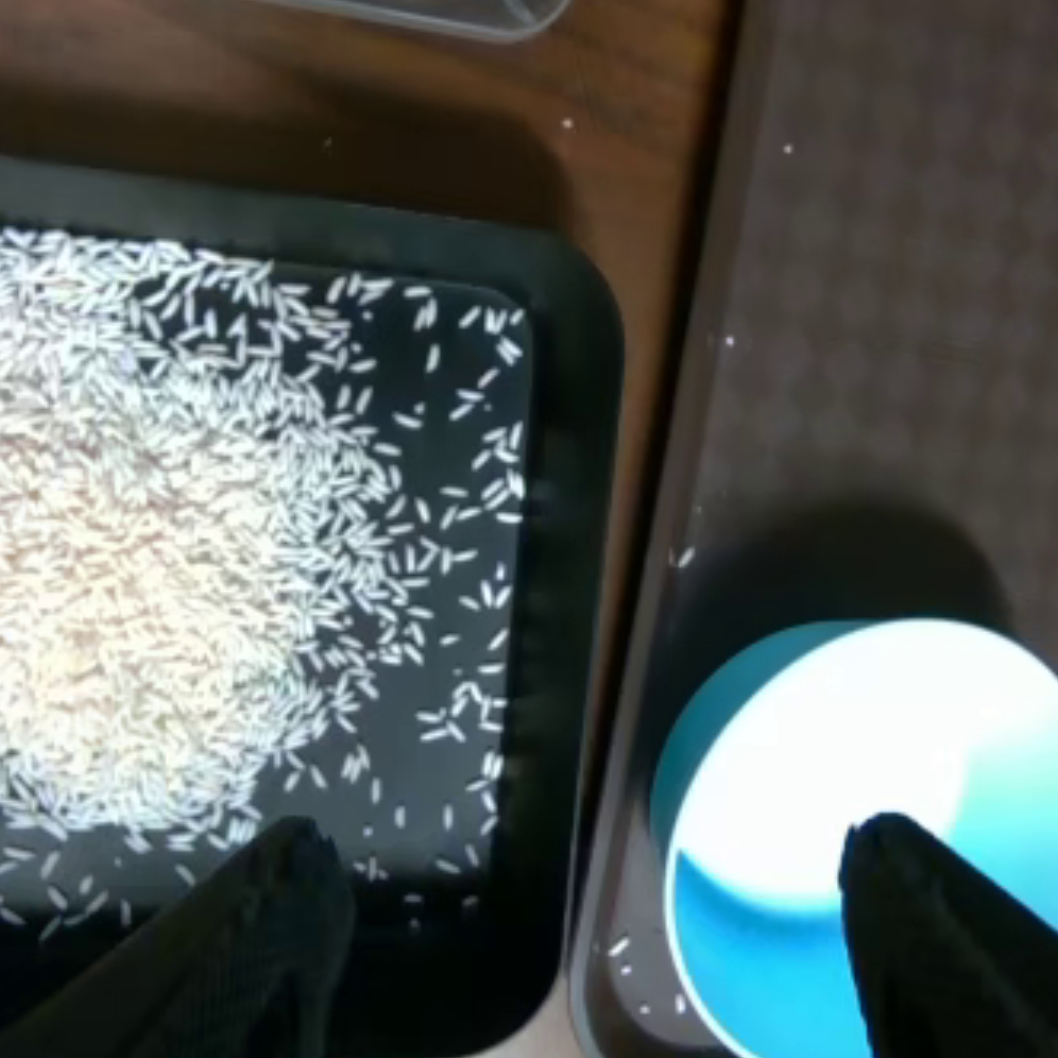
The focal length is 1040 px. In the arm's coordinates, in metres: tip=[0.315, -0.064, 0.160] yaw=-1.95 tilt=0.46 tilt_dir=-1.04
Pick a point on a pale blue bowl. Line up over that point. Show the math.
Pale blue bowl: pixel (903, 715)
Going straight down, the gripper lands at: (380, 577)
Gap right in the image ≈ 0.142 m
Gap up in the image ≈ -0.043 m
Image right, in the arm's axes = (cos(yaw), sin(yaw)) = (cos(-1.95), sin(-1.95)) = (-0.370, -0.929)
Image up, in the arm's axes = (-sin(yaw), cos(yaw)) = (0.929, -0.370)
Move = gap right × image right + gap up × image up = 0.142 × (-0.370, -0.929) + (-0.043) × (0.929, -0.370) = (-0.092, -0.116) m
Goal = tip + move = (0.315, -0.064) + (-0.092, -0.116) = (0.223, -0.180) m
Length of the move = √((-0.092)² + (-0.116)²) = 0.148 m
Lined up before moving (within 0.02 m)? 0.148 ≥ 0.02, so no
